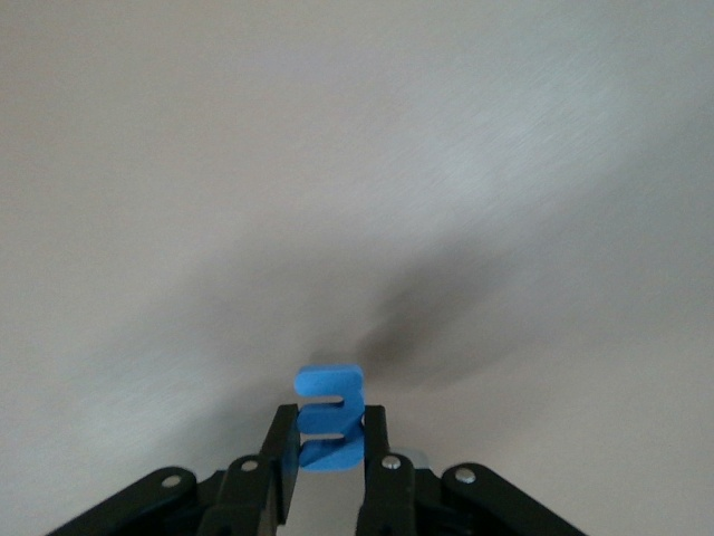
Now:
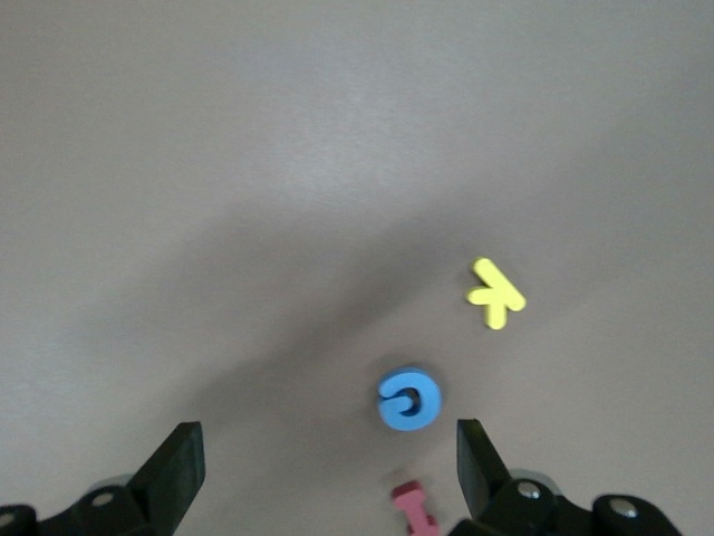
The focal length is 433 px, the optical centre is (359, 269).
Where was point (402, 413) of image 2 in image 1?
out of view
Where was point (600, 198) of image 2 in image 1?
out of view
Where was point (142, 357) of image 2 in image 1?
[657, 411]
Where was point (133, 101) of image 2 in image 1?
[684, 110]
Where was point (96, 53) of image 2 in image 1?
[648, 58]
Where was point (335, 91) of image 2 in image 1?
out of view
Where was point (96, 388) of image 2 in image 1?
[596, 445]
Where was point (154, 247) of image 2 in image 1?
[689, 280]
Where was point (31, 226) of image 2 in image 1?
[548, 254]
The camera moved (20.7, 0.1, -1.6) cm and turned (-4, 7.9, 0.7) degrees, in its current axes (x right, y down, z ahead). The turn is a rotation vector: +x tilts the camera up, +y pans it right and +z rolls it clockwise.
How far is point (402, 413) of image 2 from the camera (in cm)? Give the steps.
In image 1: out of view, so can't triangulate
Depth ≈ 22.0 cm
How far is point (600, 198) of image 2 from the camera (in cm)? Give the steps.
In image 1: out of view, so can't triangulate
Depth ≈ 21.5 cm
